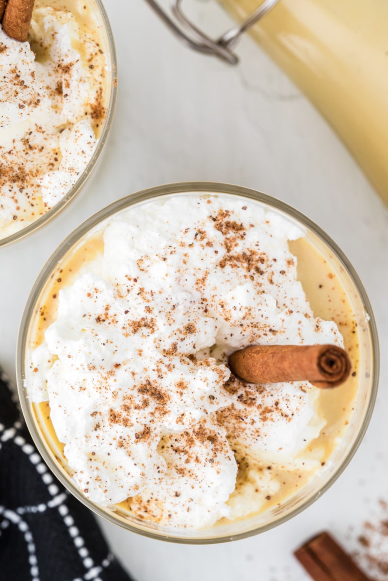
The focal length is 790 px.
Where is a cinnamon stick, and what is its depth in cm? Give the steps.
Location: (291, 363)
Endpoints: (228, 361), (349, 366)
Apparent size = √((349 - 228)² + (366 - 361)²) = 121 px
Real size ≈ 2.4 cm
Distance from the camera = focal length × real size / apparent size = 790 × 2.4 / 121 = 15.7 cm
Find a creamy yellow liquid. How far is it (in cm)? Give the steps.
Location: (329, 400)
Endpoints: (31, 328), (354, 393)
Apparent size = √((354 - 31)² + (393 - 328)²) = 329 px
Real size ≈ 7.9 cm
Distance from the camera = focal length × real size / apparent size = 790 × 7.9 / 329 = 19.0 cm
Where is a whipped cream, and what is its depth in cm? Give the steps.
Location: (178, 359)
Endpoints: (146, 517), (213, 197)
Apparent size = √((213 - 146)² + (517 - 197)²) = 327 px
Real size ≈ 7.4 cm
Distance from the camera = focal length × real size / apparent size = 790 × 7.4 / 327 = 17.9 cm
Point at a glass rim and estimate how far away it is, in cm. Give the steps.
Location: (105, 216)
Endpoints: (155, 187), (231, 538)
Apparent size = √((231 - 155)² + (538 - 187)²) = 359 px
Real size ≈ 8.7 cm
Distance from the camera = focal length × real size / apparent size = 790 × 8.7 / 359 = 19.1 cm
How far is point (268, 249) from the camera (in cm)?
18.2
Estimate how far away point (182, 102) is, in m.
0.22
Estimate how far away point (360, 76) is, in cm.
18.9
